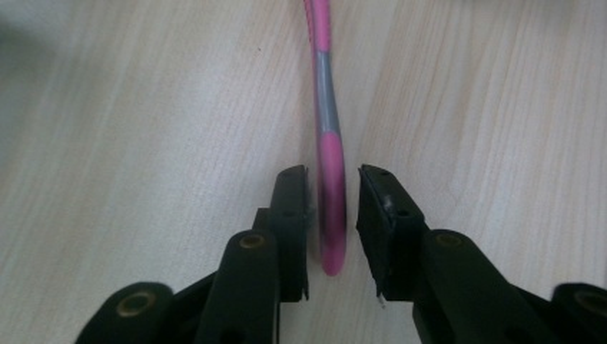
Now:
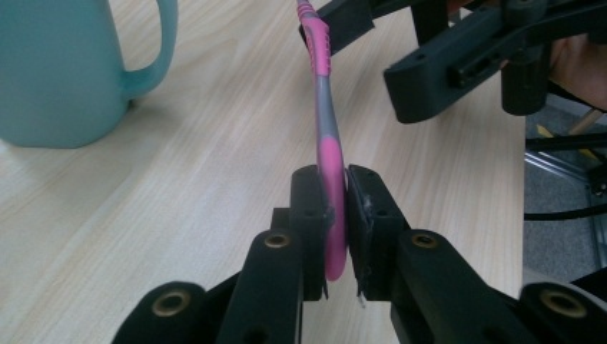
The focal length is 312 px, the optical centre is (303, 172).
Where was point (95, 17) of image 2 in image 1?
out of view
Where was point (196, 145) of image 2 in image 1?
[91, 88]
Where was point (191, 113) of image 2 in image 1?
[70, 32]
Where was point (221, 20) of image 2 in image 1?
out of view
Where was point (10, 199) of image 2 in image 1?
out of view
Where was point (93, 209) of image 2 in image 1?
out of view
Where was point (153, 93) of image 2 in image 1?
out of view
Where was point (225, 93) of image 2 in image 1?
out of view
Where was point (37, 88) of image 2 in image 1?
out of view
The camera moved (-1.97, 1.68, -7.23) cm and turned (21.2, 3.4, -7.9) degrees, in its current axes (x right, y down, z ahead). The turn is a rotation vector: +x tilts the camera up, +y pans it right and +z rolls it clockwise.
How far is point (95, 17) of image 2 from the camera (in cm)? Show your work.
In image 1: out of view, so can't triangulate
Estimated depth ≈ 13.0 cm
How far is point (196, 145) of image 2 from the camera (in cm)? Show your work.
In image 1: (91, 88)
Lens distortion: small
Corrected for the turn = (91, 88) rotated by (-21.2, -3.4, 7.9) degrees = (79, 175)
Shift in x = 79 - 196 = -117 px
Pixels from centre = 79 - 303 = -224 px
Depth = (focal length × move right - pixels from centre × move ahead) / shift = (312 × (-1.97) - (-224) × (-7.23)) / (-117) = (-614.64 - 1619.52) / (-117) = -2234.16 / (-117) = 19.1 cm
